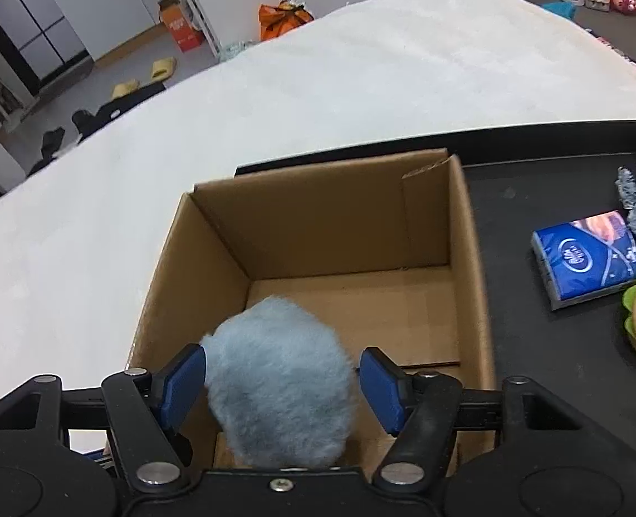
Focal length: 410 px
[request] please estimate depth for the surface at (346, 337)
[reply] 23.1 centimetres.
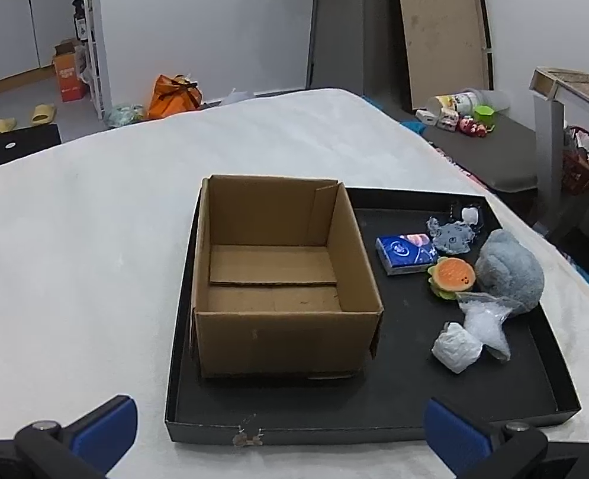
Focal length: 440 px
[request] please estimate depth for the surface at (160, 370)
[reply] 37.2 centimetres.
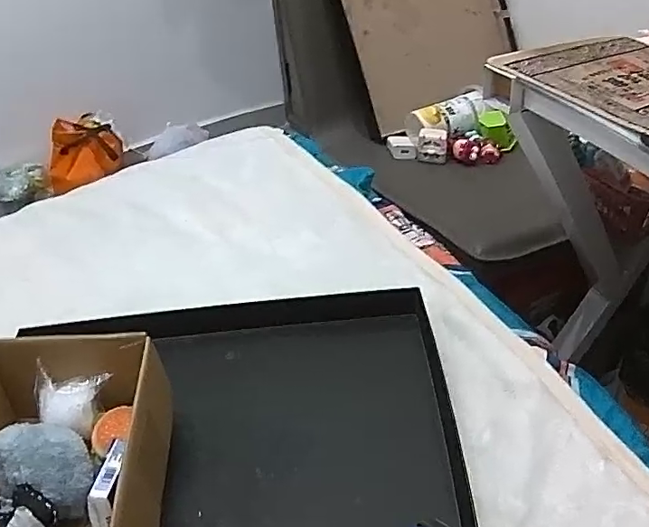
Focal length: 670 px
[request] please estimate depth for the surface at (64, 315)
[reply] 65.9 centimetres.
